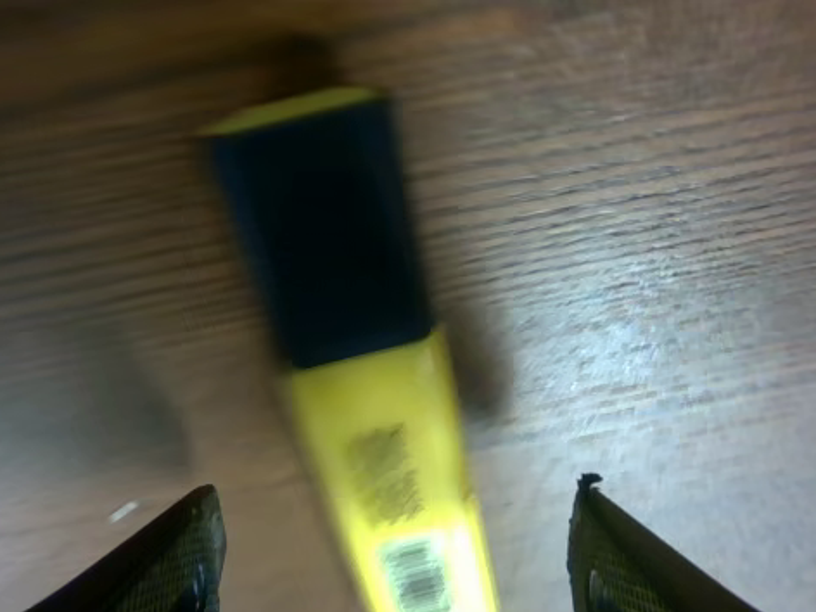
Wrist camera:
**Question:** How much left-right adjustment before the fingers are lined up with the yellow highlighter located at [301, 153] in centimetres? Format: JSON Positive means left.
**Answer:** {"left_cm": 1.2}

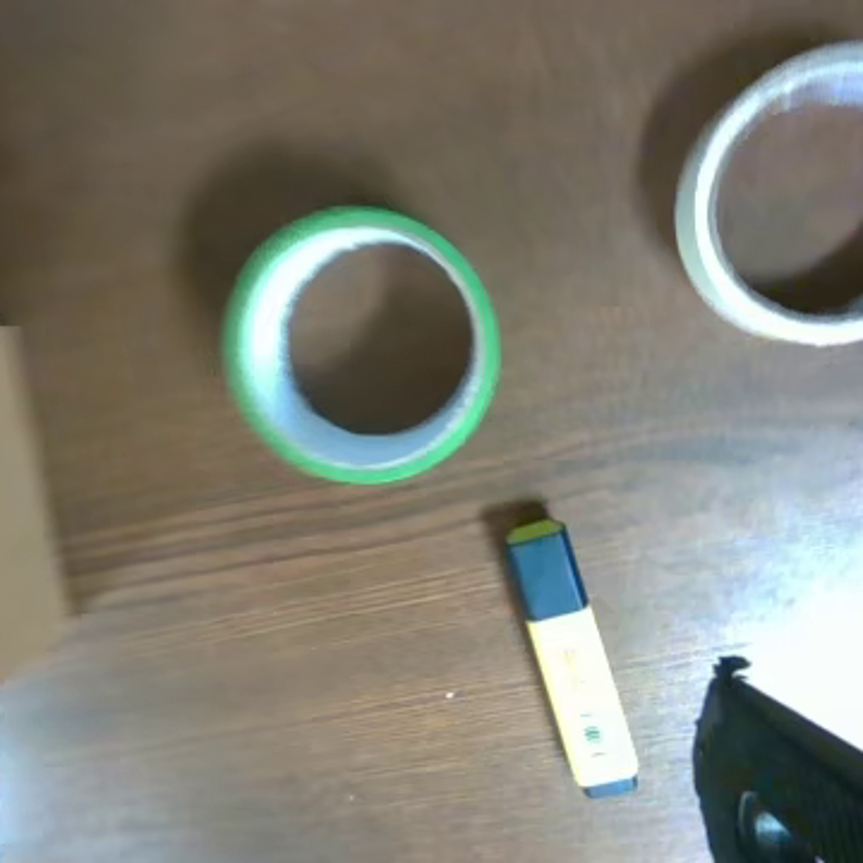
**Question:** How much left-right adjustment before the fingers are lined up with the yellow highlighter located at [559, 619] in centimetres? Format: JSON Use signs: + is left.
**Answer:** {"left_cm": -8.2}

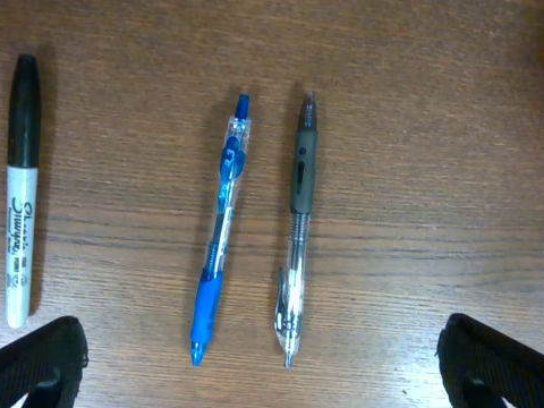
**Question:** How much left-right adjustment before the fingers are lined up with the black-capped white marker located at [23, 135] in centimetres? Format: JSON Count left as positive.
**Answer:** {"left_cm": 11.1}

